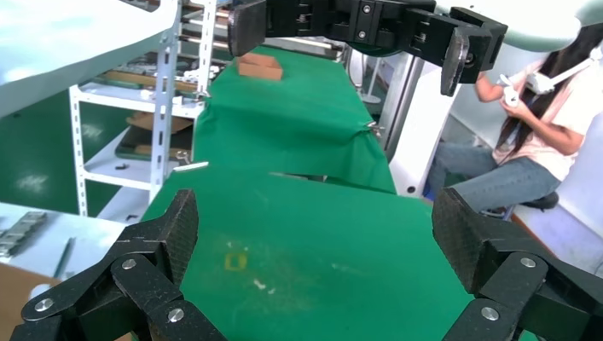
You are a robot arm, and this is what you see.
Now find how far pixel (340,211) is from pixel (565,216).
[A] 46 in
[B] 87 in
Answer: [B] 87 in
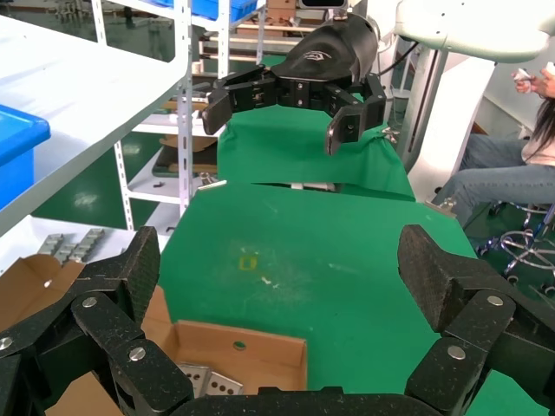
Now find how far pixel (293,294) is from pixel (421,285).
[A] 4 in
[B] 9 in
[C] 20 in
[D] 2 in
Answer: [C] 20 in
